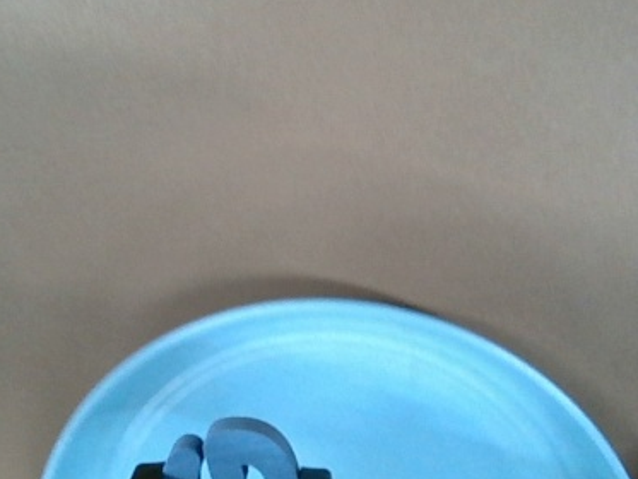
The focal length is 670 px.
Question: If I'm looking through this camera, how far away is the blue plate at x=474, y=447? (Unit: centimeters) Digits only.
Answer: 21.4

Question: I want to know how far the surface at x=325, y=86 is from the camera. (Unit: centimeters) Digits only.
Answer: 20.6

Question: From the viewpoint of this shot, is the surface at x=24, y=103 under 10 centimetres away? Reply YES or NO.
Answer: NO.

